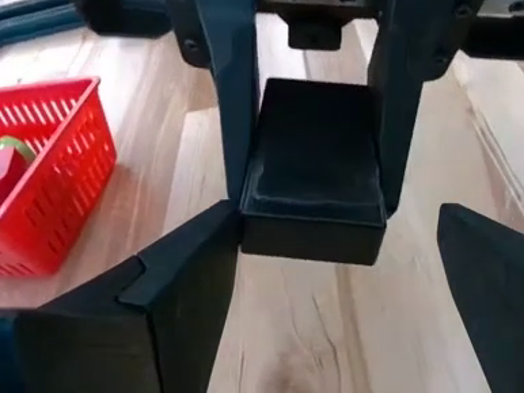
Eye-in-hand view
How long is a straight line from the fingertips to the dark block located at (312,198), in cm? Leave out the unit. 1.2
